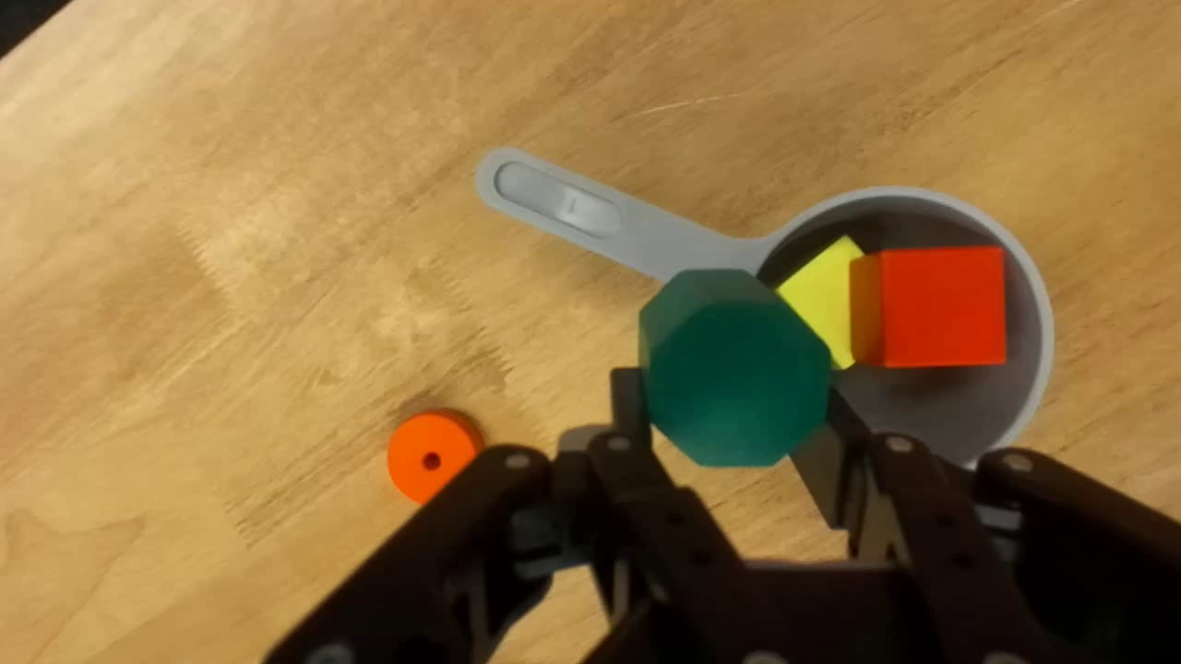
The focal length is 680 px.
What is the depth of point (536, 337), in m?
0.261
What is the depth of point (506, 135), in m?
0.257
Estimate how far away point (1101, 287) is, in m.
0.238
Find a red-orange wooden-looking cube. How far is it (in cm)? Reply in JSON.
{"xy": [924, 291], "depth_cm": 18.4}
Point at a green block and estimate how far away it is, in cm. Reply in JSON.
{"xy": [735, 362], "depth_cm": 14.1}
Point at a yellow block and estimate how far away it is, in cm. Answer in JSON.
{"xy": [814, 291], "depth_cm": 21.3}
